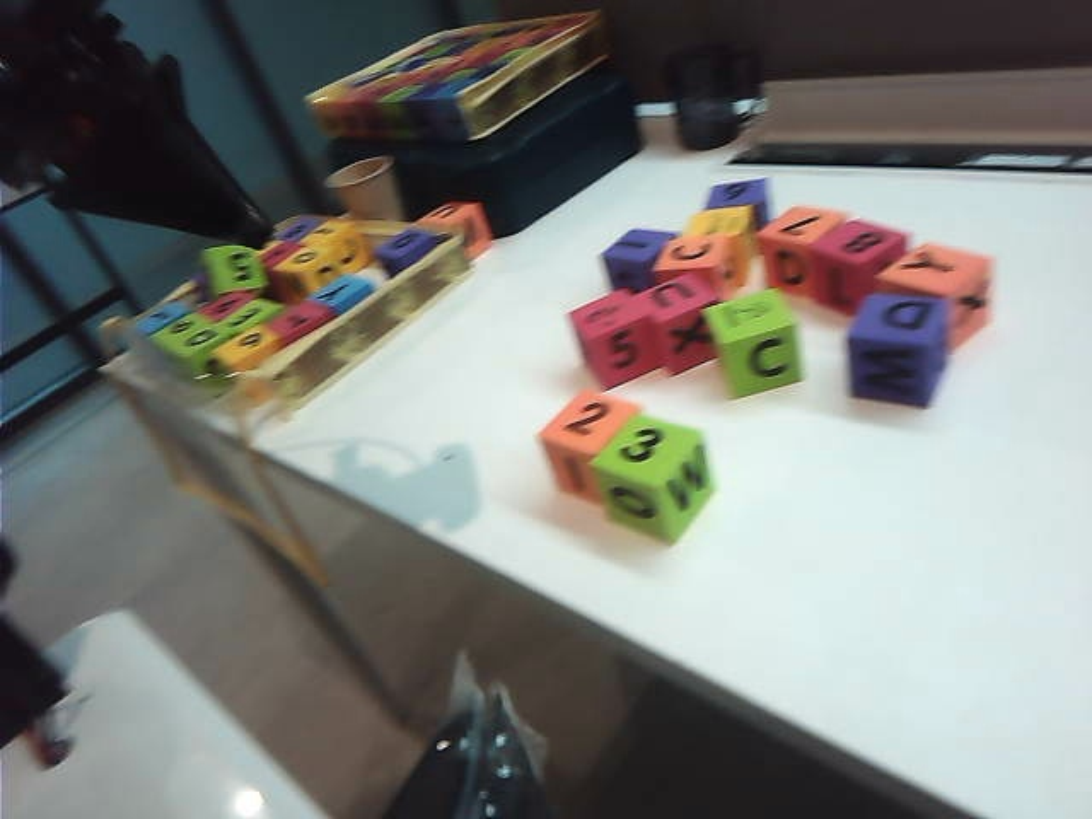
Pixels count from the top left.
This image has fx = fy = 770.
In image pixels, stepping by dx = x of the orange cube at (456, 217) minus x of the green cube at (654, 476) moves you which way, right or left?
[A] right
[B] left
[B] left
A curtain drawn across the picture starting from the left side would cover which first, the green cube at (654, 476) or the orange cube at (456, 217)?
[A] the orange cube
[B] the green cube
[A] the orange cube
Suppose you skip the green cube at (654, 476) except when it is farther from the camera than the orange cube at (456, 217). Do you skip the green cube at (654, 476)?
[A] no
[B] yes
[B] yes
